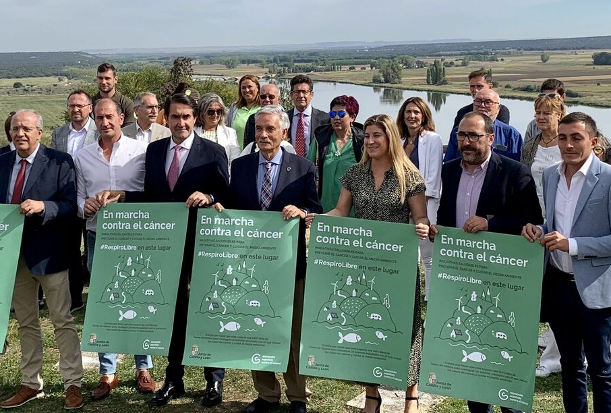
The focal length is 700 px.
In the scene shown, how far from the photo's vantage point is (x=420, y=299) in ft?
18.6

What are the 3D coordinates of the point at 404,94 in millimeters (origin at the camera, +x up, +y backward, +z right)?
(5849, -36434, 5141)

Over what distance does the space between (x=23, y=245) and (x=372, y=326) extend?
292 centimetres

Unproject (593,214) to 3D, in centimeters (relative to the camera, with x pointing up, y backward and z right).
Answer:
(-5, -452, 185)

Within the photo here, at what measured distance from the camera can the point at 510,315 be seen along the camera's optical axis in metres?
4.83

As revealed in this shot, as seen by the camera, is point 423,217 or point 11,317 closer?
point 423,217

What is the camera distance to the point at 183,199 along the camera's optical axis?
579 centimetres

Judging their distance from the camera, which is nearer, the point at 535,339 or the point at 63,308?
the point at 535,339

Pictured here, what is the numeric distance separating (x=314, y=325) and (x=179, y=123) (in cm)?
196

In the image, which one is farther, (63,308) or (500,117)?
(500,117)

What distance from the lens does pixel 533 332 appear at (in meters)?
4.74

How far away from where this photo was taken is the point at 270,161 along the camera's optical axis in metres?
5.55

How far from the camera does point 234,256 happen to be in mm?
5475

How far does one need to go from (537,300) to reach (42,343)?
4.13 m

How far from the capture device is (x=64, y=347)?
590 cm

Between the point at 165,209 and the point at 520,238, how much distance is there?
2739 mm

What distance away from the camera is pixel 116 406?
5901 millimetres

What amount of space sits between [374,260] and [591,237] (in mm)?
1519

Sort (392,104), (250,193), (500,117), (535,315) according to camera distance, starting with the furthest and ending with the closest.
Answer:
(392,104)
(500,117)
(250,193)
(535,315)

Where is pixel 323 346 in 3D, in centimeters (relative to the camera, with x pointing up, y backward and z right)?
(-105, -527, 13)

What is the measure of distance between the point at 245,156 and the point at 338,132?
1.77 m

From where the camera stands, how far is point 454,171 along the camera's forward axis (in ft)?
16.7

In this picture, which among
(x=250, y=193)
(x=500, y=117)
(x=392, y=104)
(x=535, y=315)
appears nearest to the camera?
(x=535, y=315)
